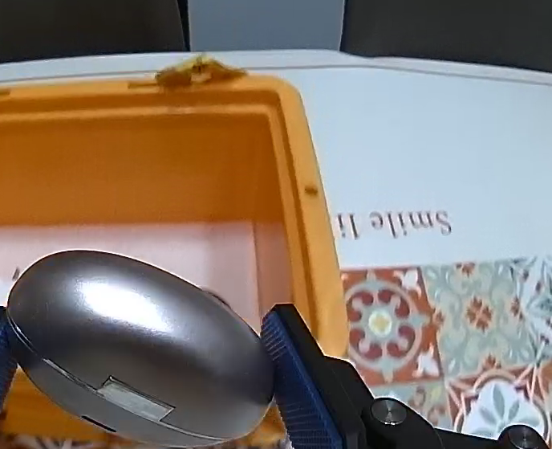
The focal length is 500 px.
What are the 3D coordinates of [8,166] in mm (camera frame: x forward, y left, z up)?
(317, 191, 41)

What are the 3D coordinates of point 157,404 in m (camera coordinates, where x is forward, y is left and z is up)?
(0.099, 0.023, -0.039)

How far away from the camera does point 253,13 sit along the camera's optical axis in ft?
3.06

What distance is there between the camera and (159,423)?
103 millimetres

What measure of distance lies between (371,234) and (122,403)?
0.35 m

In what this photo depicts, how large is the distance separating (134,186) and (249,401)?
274 mm

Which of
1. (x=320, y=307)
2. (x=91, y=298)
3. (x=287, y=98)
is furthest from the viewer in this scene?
(x=287, y=98)

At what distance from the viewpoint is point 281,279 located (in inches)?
11.07

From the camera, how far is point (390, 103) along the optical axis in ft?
1.78

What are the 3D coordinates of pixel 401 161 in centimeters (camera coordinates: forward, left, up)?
(48.7, -12.8, 6.0)

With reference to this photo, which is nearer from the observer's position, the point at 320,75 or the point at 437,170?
the point at 437,170

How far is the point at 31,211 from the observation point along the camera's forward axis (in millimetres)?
359

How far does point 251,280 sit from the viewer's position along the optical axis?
37.2cm

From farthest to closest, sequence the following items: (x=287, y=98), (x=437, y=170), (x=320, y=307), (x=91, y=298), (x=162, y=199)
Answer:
(x=437, y=170), (x=162, y=199), (x=287, y=98), (x=320, y=307), (x=91, y=298)

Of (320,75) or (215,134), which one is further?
(320,75)

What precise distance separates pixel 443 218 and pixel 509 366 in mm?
150

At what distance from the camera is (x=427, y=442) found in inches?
3.09

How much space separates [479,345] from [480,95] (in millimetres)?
334

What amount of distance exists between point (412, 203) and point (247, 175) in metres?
0.18

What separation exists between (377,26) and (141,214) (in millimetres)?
389

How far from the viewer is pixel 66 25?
0.55m

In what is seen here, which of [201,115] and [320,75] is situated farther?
[320,75]

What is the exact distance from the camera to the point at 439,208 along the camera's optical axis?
45.6 centimetres
